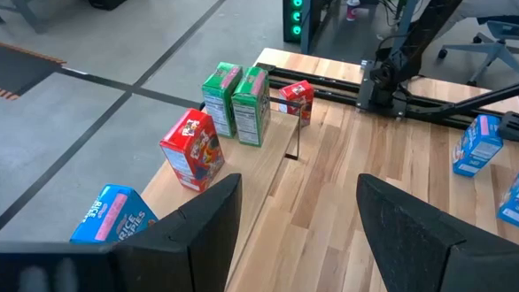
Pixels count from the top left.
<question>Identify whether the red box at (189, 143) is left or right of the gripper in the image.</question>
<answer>From what I can see, left.</answer>
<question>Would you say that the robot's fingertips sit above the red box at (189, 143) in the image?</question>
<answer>No.</answer>
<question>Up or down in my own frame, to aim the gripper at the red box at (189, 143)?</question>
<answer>It's down in the gripper's frame.</answer>
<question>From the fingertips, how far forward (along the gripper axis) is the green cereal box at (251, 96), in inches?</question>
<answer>The green cereal box at (251, 96) is 13.2in ahead.</answer>
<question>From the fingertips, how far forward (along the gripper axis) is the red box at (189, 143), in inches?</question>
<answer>Something like 10.4in.</answer>
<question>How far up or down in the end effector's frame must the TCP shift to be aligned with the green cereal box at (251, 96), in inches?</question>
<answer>It's 1.4in down.</answer>
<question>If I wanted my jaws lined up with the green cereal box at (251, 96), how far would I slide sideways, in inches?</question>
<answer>Approximately 2.0in left.</answer>
